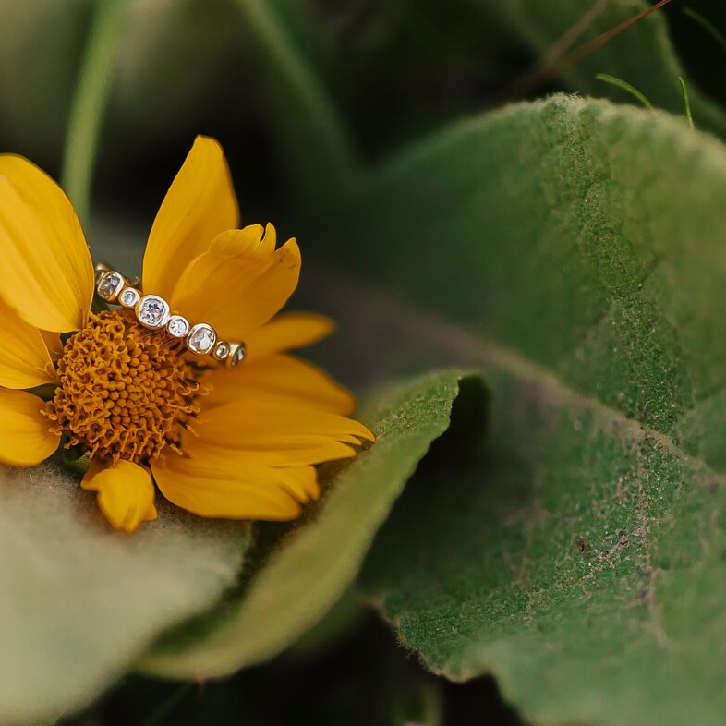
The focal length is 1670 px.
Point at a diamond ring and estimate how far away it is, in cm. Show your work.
Pixel: (164, 318)
Edge pixels: (98, 278), (239, 361)
Size in the image = sqrt((239 - 98)^2 + (361 - 278)^2) = 164 px
Real size ≈ 1.9 cm
Depth = focal length * real size / size in the image = 1670 * 1.9 / 164 = 19.3 cm
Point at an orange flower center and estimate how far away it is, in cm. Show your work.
Pixel: (125, 388)
Edge pixels: (66, 344), (181, 431)
Size in the image = sqrt((181 - 66)^2 + (431 - 344)^2) = 144 px
Real size ≈ 1.7 cm
Depth = focal length * real size / size in the image = 1670 * 1.7 / 144 = 19.7 cm
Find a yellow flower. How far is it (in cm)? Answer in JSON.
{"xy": [114, 356], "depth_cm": 19.6}
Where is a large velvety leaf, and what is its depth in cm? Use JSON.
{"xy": [672, 455], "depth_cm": 17.9}
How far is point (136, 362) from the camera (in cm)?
19.7
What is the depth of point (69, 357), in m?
0.195
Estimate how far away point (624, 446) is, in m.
0.186
